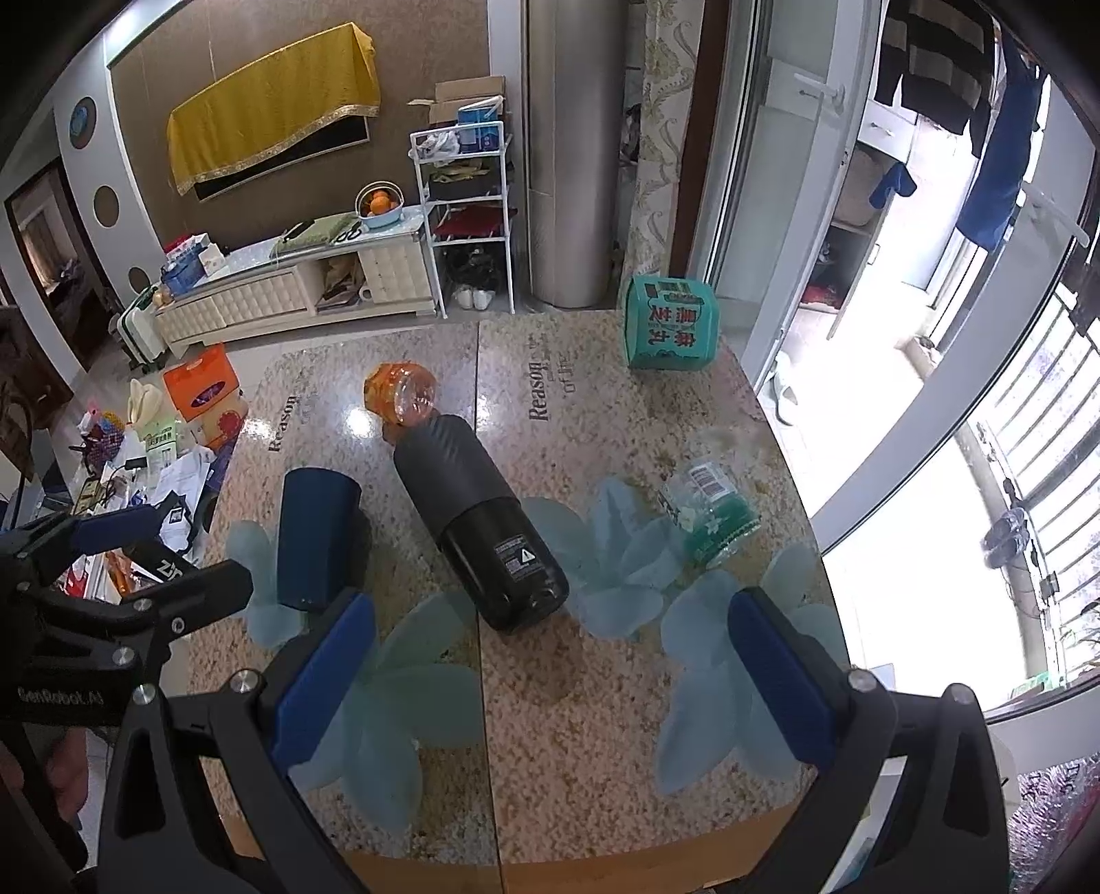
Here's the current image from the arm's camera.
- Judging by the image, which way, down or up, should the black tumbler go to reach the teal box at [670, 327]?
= up
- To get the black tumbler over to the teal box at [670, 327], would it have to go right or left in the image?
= right
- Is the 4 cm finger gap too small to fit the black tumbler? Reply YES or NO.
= YES
